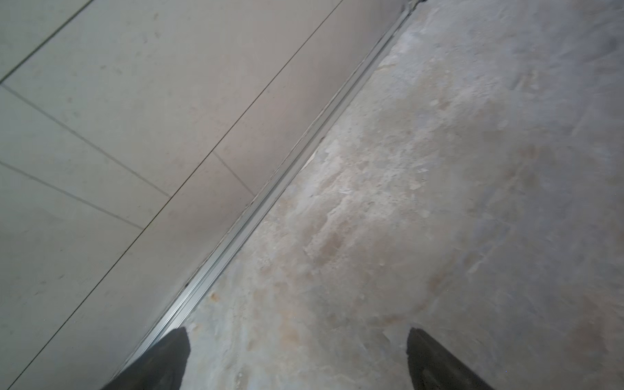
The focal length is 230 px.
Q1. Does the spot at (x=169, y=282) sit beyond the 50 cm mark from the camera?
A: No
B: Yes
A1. A

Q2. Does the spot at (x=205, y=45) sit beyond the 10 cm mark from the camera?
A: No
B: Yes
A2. B

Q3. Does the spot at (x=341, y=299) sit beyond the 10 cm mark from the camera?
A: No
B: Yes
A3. B

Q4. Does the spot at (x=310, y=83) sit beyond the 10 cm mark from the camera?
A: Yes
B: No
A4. A

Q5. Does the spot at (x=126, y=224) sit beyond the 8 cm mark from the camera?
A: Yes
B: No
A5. A

